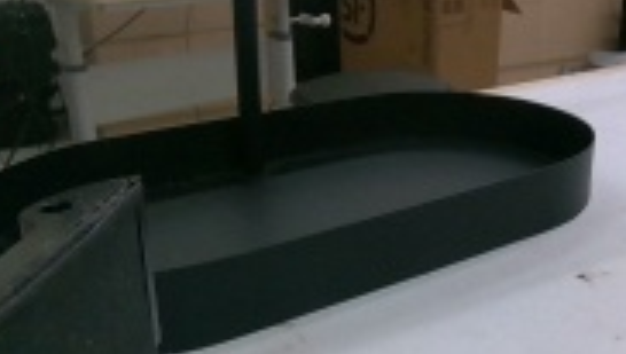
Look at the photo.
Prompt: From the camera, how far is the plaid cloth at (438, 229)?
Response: Not in this picture.

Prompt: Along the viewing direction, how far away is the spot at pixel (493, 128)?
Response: 42.7 cm.

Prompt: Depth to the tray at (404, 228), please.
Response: 27.3 cm.

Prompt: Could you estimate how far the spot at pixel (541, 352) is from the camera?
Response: 23.1 cm.

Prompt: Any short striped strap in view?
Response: No.

